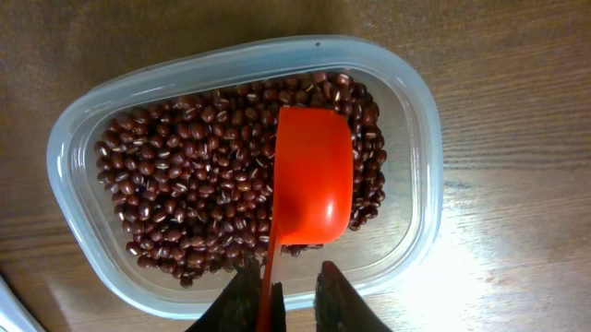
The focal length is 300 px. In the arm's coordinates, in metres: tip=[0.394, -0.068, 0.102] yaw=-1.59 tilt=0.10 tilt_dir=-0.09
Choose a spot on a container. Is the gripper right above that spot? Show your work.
Container: at (138, 88)
Spot straight below the gripper: (292, 243)
Error right in the picture ≈ -0.058 m
Error up in the picture ≈ 0.055 m
Picture right, in the arm's axes = (cos(yaw), sin(yaw)) = (cos(-1.59), sin(-1.59)) = (-0.019, -1.000)
Picture up, in the arm's axes = (-sin(yaw), cos(yaw)) = (1.000, -0.019)
Move = error right × picture right + error up × picture up = -0.058 × (-0.019, -1.000) + 0.055 × (1.000, -0.019) = (0.056, 0.057) m
Goal = tip + move = (0.394, -0.068) + (0.056, 0.057) = (0.450, -0.011) m
Distance to move = √(0.056² + 0.057²) = 0.080 m
Lined up (within 0.02 m)? 0.080 ≥ 0.02, so no
